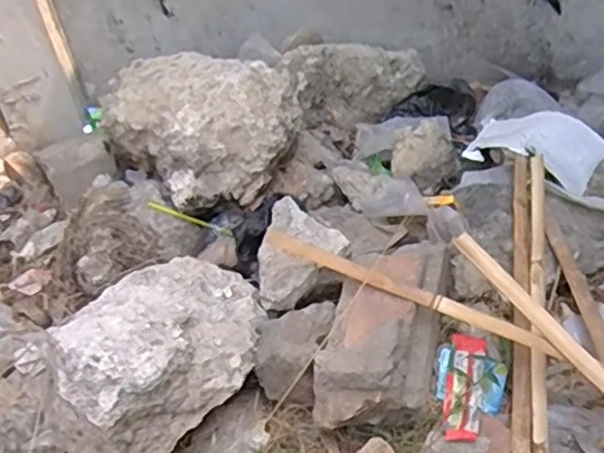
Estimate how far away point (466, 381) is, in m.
1.004
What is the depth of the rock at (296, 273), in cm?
112.8
